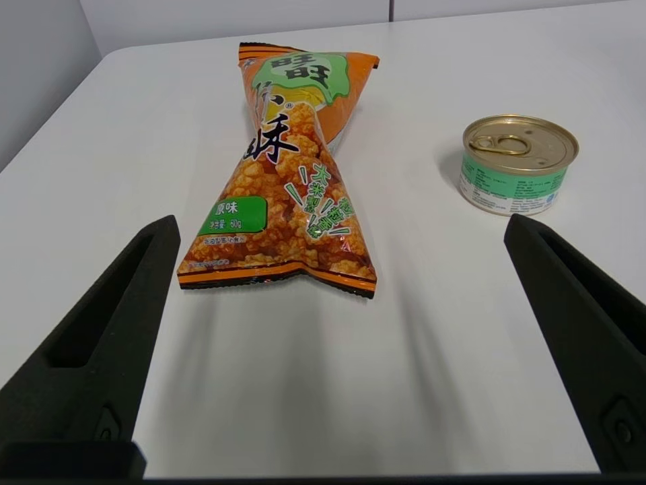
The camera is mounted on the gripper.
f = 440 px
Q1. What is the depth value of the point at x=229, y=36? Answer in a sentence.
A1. The depth is 57 centimeters.

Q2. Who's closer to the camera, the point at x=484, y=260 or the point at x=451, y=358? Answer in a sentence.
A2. The point at x=451, y=358 is nearer the lens.

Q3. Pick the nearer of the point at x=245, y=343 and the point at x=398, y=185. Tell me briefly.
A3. The point at x=245, y=343, I think.

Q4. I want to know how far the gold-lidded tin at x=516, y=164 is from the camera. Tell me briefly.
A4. 25 centimeters.

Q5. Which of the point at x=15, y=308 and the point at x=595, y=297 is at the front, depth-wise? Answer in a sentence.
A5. The point at x=595, y=297 is closer.

